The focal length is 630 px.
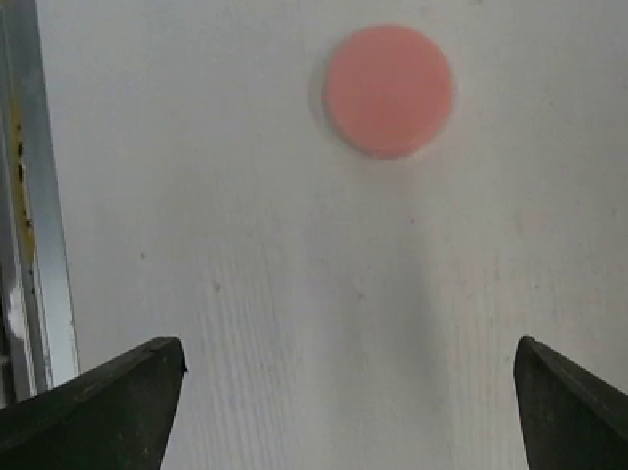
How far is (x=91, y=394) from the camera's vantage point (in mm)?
107

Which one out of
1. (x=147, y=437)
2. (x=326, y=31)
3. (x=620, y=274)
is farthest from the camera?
(x=326, y=31)

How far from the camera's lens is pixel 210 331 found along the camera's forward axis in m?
0.291

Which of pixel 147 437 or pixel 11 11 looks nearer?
pixel 147 437

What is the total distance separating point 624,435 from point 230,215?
229mm

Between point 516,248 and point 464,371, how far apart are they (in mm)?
61

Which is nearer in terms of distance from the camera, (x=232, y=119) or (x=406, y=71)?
(x=406, y=71)

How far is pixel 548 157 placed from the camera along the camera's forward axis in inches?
10.92

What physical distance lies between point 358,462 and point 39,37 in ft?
0.816

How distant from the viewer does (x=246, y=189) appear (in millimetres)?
294

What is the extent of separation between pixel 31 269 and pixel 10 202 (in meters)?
0.034

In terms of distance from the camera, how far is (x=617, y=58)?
0.908ft

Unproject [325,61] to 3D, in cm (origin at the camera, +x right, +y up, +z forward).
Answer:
(0.6, 7.9, 29.3)

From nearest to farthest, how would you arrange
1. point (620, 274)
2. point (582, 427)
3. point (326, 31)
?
point (582, 427)
point (620, 274)
point (326, 31)

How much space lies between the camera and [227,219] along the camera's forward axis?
0.964 ft

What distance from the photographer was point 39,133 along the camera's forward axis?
1.020 ft

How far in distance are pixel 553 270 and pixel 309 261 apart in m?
0.111

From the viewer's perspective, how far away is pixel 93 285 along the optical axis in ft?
0.983

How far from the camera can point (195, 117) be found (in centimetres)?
29.9

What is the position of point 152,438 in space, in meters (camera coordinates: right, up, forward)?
(-0.034, -0.043, 0.133)

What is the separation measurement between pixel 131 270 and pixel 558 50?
22.0cm

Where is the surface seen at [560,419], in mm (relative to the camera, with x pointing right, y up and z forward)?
(45, -34, 110)
